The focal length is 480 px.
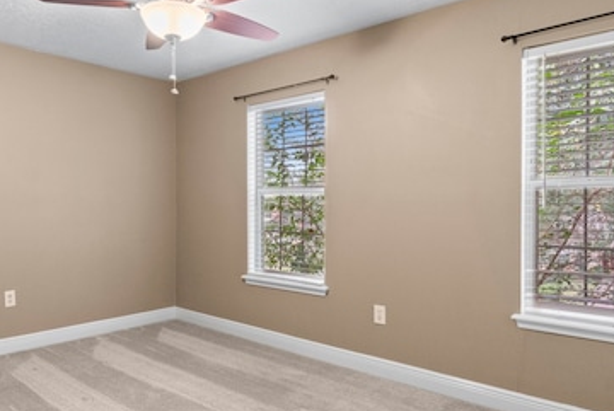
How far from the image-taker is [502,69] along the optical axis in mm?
2954

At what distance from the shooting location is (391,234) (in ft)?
11.1

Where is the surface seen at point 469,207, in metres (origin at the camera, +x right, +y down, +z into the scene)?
(0.92, 0.01, 3.06)

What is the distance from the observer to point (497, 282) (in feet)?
9.76

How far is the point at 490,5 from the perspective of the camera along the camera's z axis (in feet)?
9.85

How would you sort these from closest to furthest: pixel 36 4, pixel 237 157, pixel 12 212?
1. pixel 36 4
2. pixel 12 212
3. pixel 237 157

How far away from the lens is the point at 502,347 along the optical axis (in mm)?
2953

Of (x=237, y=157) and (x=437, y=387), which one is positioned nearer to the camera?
(x=437, y=387)

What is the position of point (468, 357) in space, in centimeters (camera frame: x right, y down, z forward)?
(91, 90, 306)

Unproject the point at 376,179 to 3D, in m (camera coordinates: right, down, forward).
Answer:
(0.44, -0.17, 3.43)

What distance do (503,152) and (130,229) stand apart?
9.91ft

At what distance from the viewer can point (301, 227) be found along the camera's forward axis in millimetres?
3957

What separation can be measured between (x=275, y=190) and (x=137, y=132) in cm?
142

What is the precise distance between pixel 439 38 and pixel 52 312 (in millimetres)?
3446

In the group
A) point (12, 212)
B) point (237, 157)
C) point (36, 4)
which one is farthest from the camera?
point (237, 157)

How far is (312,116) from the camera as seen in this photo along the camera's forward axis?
152 inches

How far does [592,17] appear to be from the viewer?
2.72 metres

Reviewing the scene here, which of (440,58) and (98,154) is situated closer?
(440,58)

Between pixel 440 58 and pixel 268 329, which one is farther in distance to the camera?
pixel 268 329

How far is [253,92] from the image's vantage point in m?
4.06

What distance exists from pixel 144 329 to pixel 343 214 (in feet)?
6.82

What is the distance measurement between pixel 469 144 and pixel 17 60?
3234 millimetres

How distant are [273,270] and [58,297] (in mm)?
1804
